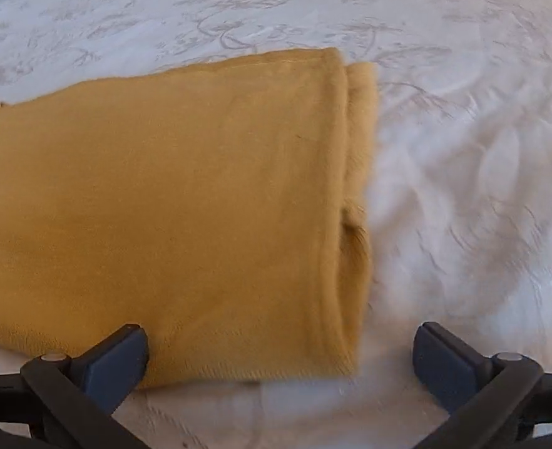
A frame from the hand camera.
Prompt: Pixel x=432, y=215 is how far from the camera (cm)? Just the number.
Response: 17.8

Prompt: I need to know: is pixel x=440, y=331 nearer the camera than pixel x=300, y=22 is? Write 1 for yes and 0 for no.
Response: 1

Prompt: Which one is deeper in the image, pixel x=6, y=115 or pixel x=418, y=412?
Response: pixel x=6, y=115

